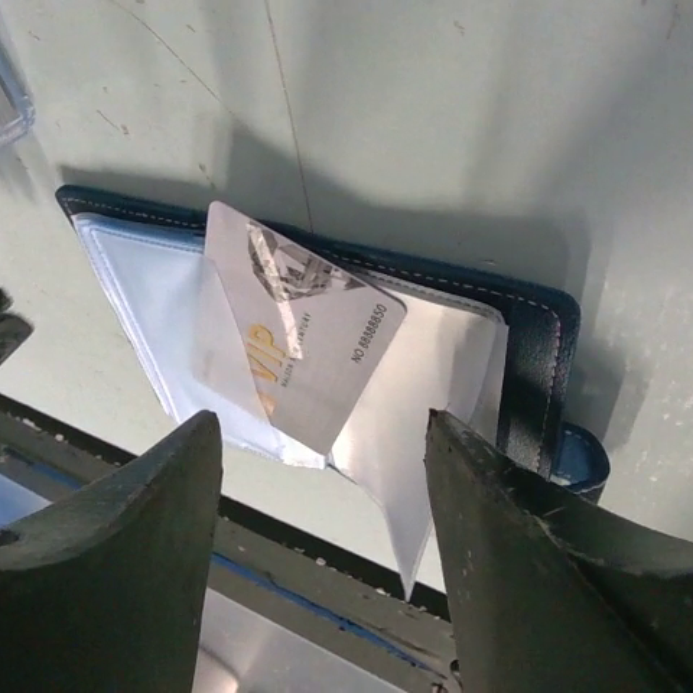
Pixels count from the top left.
Please say distance from gripper finger tip until the card near (x=318, y=321). Answer in a sentence. -> Right now, the card near (x=318, y=321) is 1.1 inches from the gripper tips.
